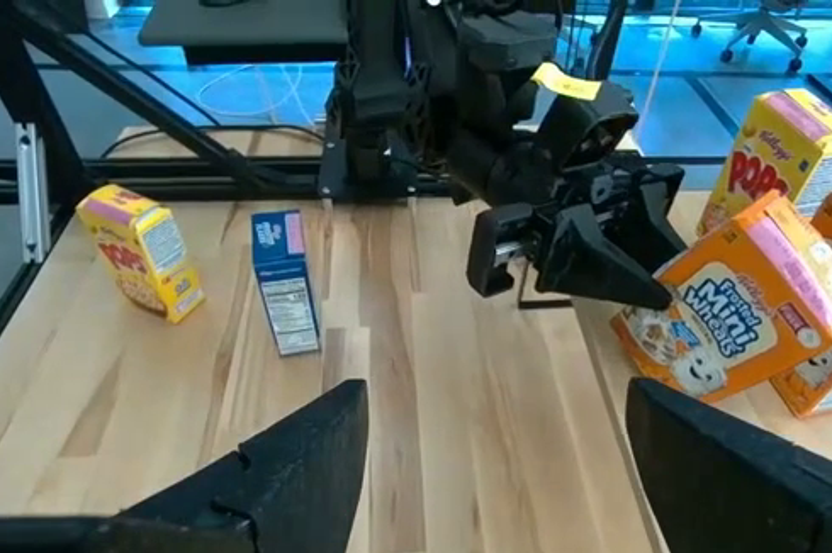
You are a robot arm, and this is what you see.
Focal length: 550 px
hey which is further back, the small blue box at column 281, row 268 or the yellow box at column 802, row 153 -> small blue box
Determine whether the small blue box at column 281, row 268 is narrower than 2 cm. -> No.
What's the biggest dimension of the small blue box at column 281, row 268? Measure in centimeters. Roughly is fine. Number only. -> 14
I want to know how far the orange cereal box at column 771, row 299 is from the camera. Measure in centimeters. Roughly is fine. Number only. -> 26
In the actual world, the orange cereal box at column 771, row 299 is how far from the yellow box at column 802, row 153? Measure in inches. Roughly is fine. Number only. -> 6
